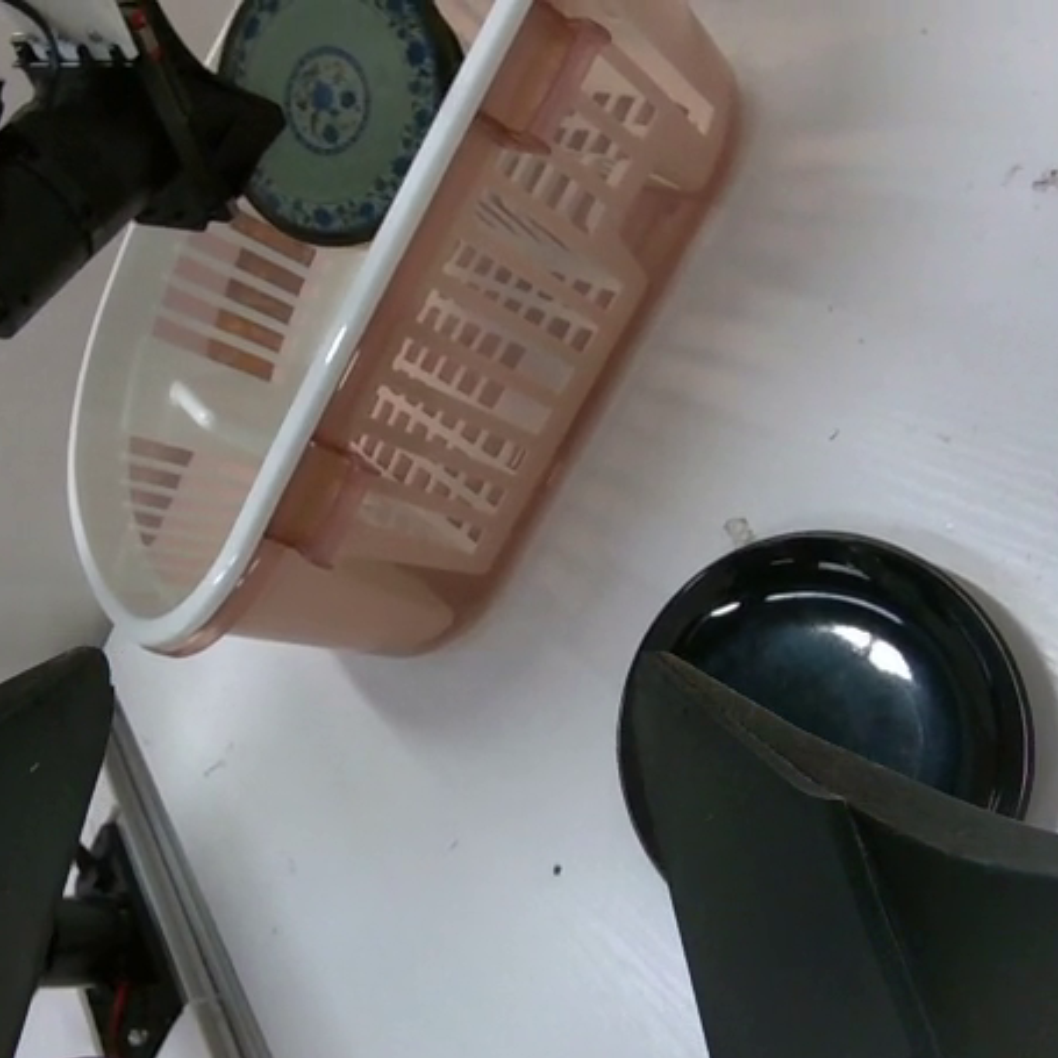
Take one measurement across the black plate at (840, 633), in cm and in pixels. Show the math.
True span ≈ 12.4 cm
Edge pixels: (704, 573), (1030, 720)
Apparent span = √((1030 - 704)² + (720 - 573)²) = 358 px
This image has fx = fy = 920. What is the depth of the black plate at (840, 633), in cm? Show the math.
Distance = focal length · true span / apparent span = 920 · 12.4 / 358 = 31.9 cm
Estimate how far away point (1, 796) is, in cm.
11.0
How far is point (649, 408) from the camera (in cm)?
43.8
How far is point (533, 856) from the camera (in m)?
0.420
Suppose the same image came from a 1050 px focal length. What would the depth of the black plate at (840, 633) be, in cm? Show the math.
Distance = focal length · true span / apparent span = 1050 · 12.4 / 358 = 36.4 cm
